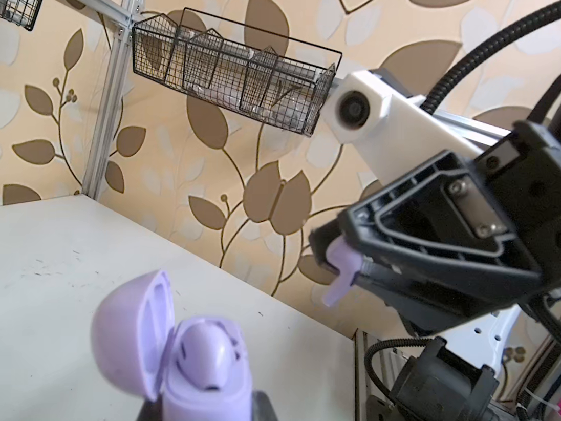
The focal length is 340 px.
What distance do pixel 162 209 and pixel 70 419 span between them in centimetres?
57.7

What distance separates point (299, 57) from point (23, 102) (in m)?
0.551

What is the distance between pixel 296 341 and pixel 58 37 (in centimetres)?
70.8

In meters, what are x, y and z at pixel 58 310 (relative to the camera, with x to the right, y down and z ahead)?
(-0.297, 0.126, 0.407)

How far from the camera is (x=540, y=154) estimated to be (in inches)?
6.91

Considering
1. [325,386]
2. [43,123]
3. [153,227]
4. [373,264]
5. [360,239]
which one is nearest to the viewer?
[360,239]

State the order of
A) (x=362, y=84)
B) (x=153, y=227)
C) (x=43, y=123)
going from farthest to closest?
1. (x=153, y=227)
2. (x=43, y=123)
3. (x=362, y=84)

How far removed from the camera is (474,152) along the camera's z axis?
0.677 feet

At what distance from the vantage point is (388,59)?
693 millimetres

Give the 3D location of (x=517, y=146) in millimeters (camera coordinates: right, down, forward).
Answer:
(105, -27, 185)

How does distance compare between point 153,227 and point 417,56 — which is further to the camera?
point 153,227

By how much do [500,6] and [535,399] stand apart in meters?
0.625

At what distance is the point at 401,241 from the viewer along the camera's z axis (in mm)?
148

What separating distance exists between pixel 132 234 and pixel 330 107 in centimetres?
60.1

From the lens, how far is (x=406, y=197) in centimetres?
16.1

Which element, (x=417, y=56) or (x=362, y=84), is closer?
(x=362, y=84)

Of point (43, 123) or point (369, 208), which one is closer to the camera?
point (369, 208)

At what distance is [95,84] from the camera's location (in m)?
0.748

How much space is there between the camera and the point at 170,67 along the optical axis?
0.709 metres

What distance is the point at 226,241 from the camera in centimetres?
80.4

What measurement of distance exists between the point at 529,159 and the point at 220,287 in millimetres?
564

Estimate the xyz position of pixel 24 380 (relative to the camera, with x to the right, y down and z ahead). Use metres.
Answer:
(-0.262, 0.164, 0.302)

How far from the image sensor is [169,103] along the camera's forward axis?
790mm
